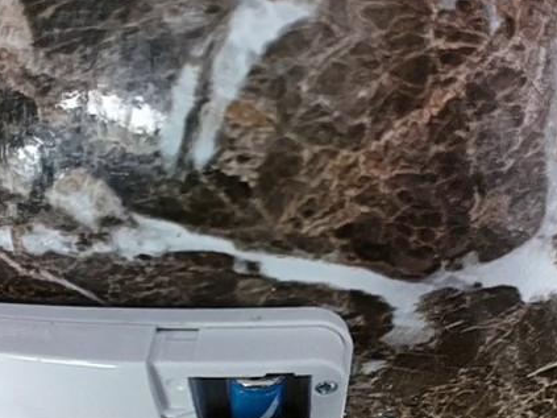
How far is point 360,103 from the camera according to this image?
0.210 ft

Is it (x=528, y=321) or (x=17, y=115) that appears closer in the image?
(x=17, y=115)

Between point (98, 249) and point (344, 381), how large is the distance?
0.050m

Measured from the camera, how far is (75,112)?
0.065 m

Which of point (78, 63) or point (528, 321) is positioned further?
point (528, 321)

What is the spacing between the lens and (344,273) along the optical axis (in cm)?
7.9

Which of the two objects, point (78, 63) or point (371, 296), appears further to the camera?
point (371, 296)

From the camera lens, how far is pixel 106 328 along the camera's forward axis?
0.075 metres

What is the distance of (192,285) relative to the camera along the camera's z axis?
8.1cm

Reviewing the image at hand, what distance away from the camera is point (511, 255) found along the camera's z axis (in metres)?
0.077

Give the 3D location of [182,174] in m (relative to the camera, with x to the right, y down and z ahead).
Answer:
(-0.015, -0.005, 0.070)

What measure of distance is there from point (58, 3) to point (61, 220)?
3.8 centimetres

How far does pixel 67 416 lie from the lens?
0.077 metres

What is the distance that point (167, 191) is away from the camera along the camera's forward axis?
0.072 m

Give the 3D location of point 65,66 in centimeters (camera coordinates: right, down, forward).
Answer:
(-3.3, -2.2, 6.1)

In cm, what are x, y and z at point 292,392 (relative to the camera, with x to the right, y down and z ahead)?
(0.3, 3.4, 8.0)

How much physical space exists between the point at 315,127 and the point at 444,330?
0.051 metres

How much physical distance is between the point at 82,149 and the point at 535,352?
0.341ft

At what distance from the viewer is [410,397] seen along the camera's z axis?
9.7 centimetres

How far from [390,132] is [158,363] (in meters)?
0.053
